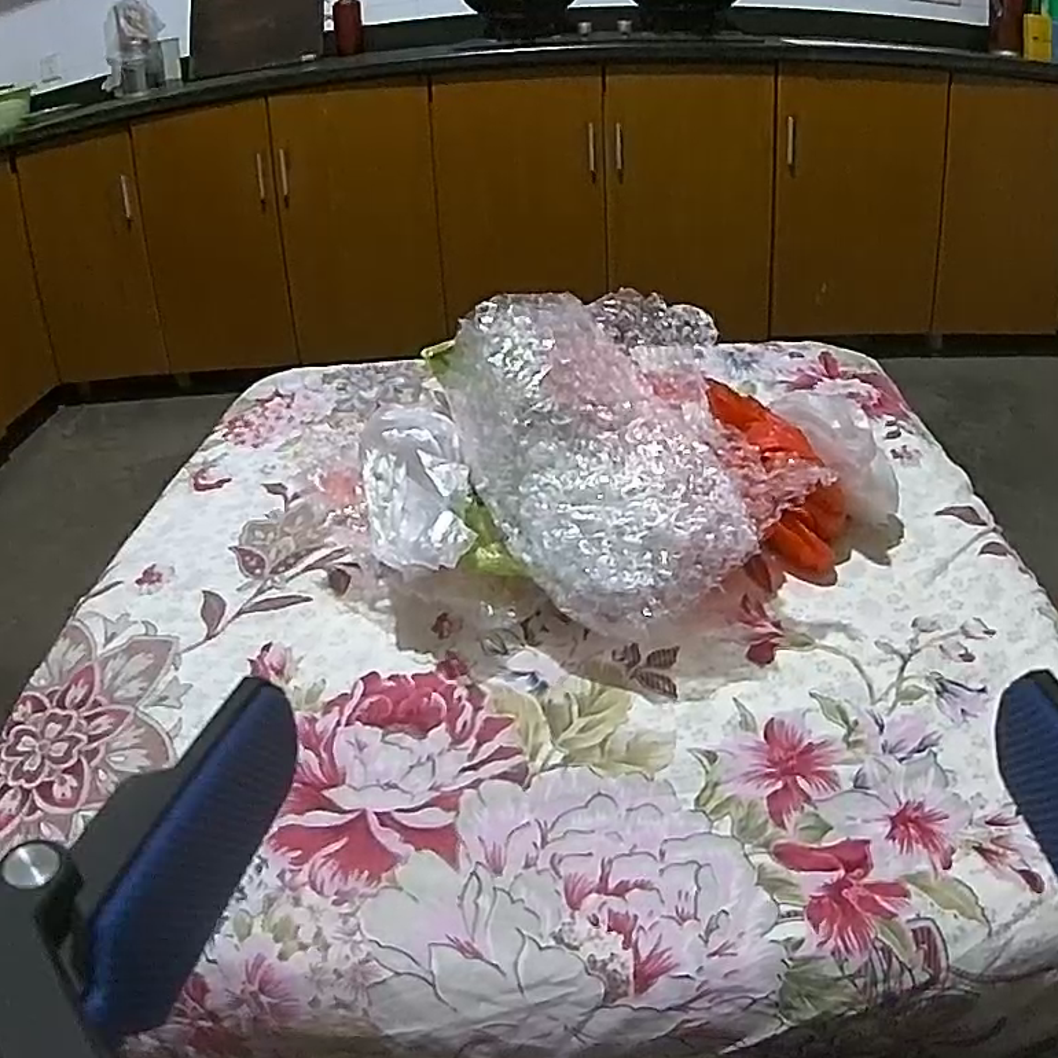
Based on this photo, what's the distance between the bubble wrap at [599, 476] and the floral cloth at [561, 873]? approx. 0.183 meters
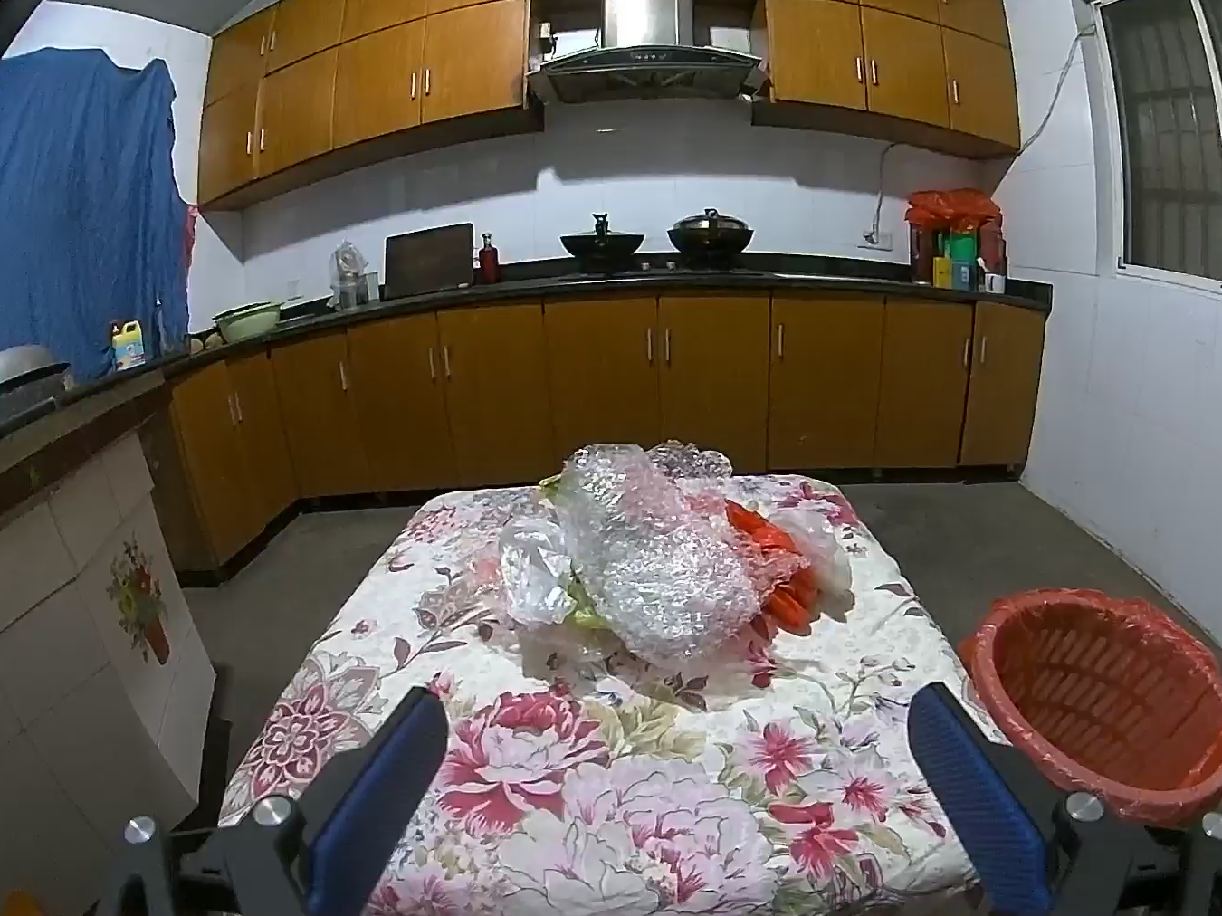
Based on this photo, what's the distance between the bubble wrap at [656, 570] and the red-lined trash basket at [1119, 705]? approx. 0.512 meters
